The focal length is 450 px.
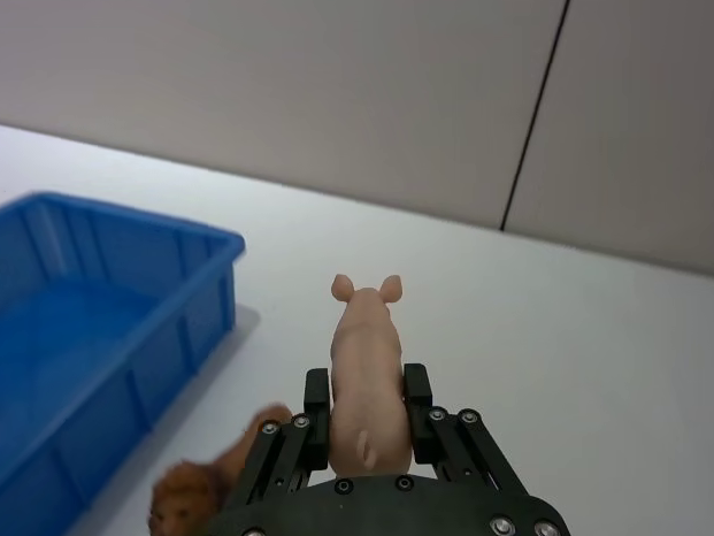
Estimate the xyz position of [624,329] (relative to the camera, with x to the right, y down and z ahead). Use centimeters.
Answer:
(22.5, 5.2, 37.9)

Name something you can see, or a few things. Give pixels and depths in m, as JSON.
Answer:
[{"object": "pink pig", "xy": [367, 375], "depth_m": 0.161}]

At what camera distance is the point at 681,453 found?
11.10 inches

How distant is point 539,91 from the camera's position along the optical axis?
42.6 centimetres

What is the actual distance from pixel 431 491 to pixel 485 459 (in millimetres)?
29

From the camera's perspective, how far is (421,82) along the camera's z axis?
1.486ft

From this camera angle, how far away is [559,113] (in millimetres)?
430

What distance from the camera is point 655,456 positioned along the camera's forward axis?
28.0 cm

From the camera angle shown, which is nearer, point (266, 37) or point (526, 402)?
point (526, 402)

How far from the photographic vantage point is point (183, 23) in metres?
0.49

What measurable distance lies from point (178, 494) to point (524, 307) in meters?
0.32

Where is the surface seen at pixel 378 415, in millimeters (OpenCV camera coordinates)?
(7, 49, 150)

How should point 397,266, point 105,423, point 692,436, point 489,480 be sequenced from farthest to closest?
point 397,266 > point 692,436 > point 105,423 > point 489,480

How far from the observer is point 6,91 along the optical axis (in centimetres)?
60.4

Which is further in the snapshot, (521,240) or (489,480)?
(521,240)

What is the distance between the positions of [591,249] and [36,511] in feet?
1.67

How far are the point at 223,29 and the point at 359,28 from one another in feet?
0.50

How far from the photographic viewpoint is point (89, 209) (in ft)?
1.07
